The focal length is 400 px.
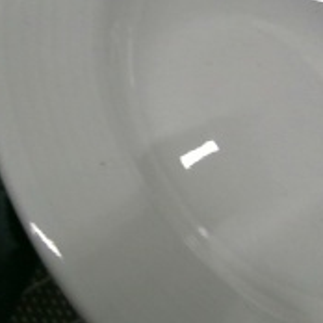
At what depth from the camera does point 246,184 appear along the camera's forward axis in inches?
5.31

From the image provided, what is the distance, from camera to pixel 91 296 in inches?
2.79

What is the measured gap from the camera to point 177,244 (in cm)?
9.1

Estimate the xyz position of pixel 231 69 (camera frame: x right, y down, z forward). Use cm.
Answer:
(2.6, -3.5, 15.4)

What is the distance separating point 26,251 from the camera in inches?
3.10

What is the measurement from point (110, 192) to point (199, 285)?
0.03 metres

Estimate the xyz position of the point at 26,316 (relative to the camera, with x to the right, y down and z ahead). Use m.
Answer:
(-0.033, 0.038, 0.098)

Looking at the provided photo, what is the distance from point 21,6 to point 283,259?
103mm

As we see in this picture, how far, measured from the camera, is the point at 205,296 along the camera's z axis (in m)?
0.09

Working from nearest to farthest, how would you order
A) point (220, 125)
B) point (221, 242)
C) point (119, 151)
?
point (119, 151), point (221, 242), point (220, 125)

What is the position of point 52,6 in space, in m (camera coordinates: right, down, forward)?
(-0.027, -0.038, 0.099)

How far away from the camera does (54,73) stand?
0.09 meters

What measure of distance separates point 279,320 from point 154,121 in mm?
66

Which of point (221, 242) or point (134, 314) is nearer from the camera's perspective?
point (134, 314)

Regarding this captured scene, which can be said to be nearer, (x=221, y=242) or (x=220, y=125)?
(x=221, y=242)

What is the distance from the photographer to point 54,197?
0.08m

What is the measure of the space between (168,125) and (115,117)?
0.103 feet

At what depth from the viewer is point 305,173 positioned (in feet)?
0.49

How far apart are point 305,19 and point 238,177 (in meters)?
0.09

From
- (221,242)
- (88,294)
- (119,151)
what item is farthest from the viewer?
(221,242)

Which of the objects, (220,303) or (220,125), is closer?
(220,303)

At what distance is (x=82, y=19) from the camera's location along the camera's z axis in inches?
4.13
